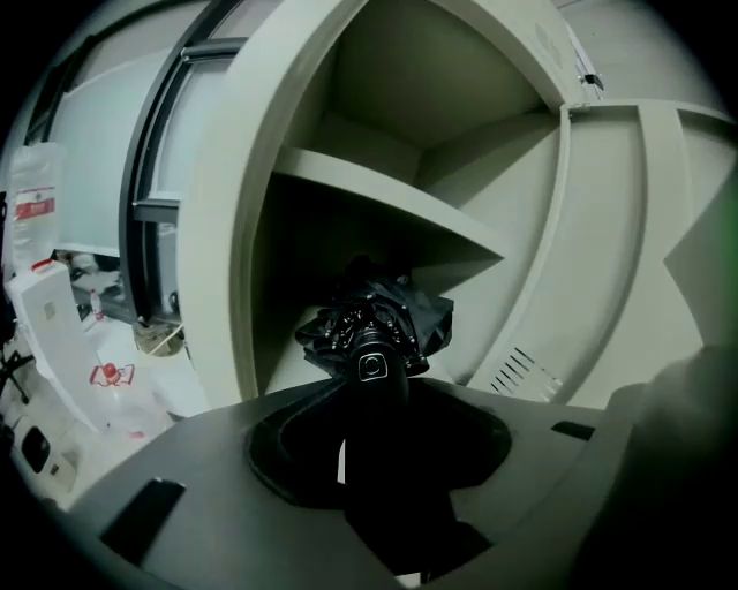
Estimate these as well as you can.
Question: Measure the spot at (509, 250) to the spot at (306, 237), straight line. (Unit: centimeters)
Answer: About 41.7 cm apart.

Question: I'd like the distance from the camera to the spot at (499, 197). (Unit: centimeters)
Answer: About 20.5 cm.

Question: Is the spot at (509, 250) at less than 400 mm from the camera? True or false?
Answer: true

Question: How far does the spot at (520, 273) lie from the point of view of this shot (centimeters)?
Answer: I'd estimate 16.8 cm.

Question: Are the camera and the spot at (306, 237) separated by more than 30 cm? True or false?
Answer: true

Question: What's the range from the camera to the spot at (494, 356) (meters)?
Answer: I'd say 0.177 m.

